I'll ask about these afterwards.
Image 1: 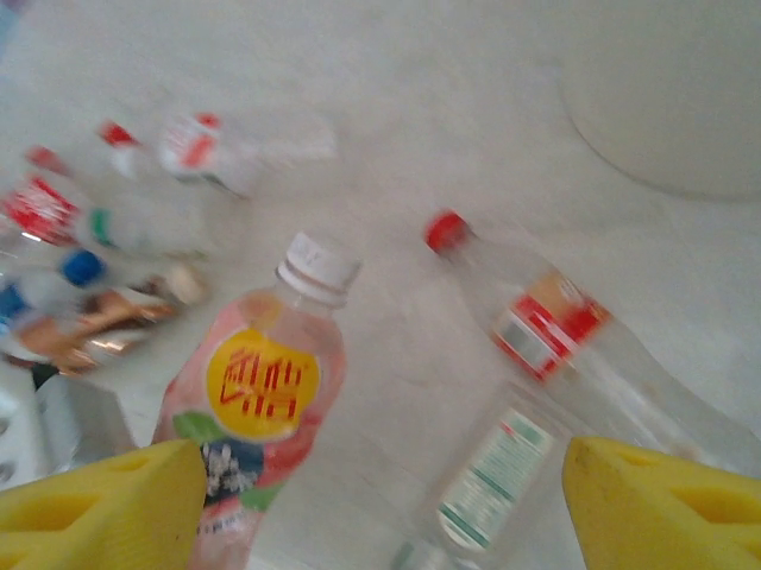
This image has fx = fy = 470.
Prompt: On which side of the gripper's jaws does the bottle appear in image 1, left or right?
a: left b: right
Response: a

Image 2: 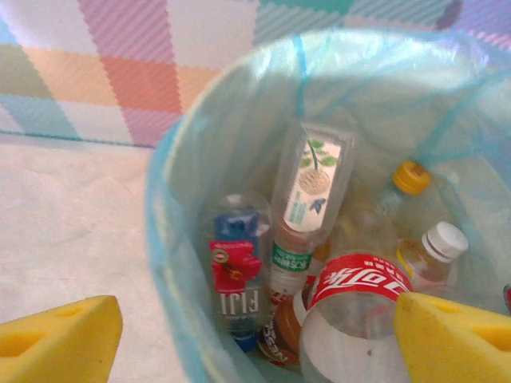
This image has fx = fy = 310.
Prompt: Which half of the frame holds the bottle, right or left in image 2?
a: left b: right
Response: b

